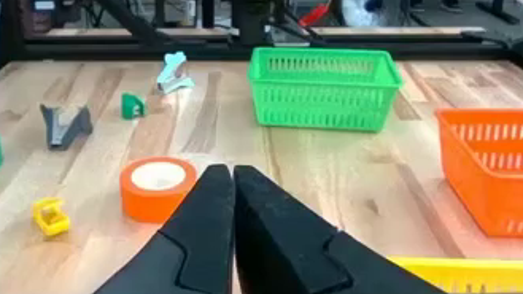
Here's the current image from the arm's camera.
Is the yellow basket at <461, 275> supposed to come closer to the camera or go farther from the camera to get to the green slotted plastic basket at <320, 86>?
farther
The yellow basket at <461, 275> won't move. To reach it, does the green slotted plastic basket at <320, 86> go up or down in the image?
down
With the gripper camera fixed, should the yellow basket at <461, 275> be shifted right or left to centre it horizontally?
left
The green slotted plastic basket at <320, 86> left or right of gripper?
right
